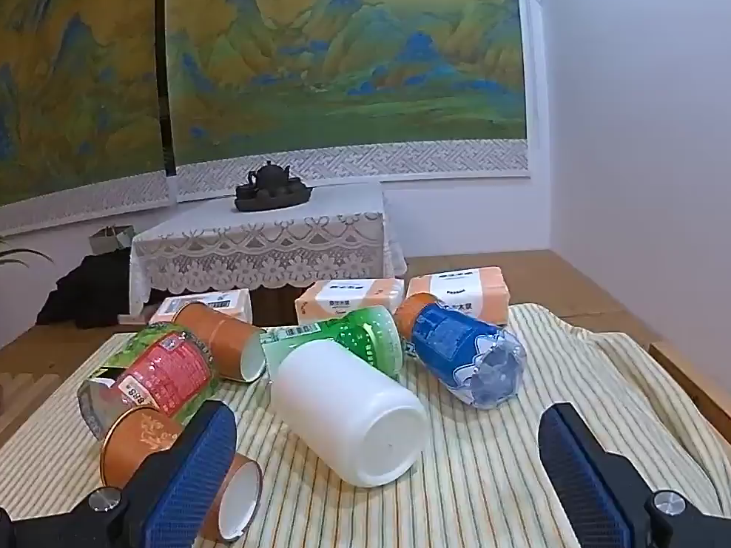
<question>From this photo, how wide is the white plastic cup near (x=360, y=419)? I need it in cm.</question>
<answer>Approximately 6.7 centimeters</answer>
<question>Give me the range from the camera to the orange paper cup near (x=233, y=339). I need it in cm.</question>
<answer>Approximately 40.2 centimeters</answer>
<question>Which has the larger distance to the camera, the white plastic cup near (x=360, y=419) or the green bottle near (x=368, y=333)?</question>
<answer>The green bottle</answer>
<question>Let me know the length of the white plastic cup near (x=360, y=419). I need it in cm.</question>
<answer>Approximately 11.5 centimeters</answer>
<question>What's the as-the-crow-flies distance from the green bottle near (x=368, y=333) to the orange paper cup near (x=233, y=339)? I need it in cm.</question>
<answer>Approximately 12.7 centimeters</answer>
